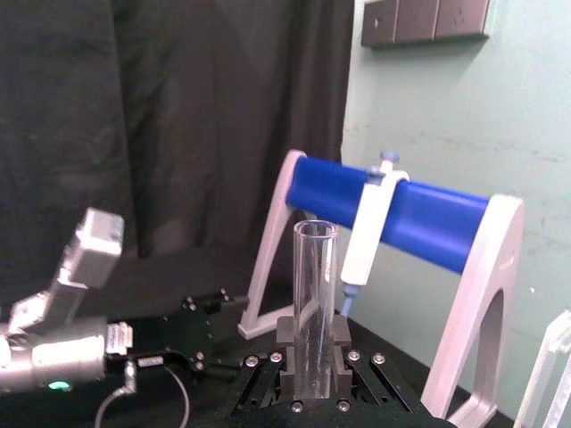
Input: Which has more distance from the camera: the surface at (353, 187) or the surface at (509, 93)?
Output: the surface at (509, 93)
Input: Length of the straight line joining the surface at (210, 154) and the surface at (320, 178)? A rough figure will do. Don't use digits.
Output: fifteen inches
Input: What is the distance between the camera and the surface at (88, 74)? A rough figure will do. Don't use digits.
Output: twenty-three inches
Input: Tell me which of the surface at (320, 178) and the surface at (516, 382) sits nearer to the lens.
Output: the surface at (320, 178)
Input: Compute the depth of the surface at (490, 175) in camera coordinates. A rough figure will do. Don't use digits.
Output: twenty-six inches
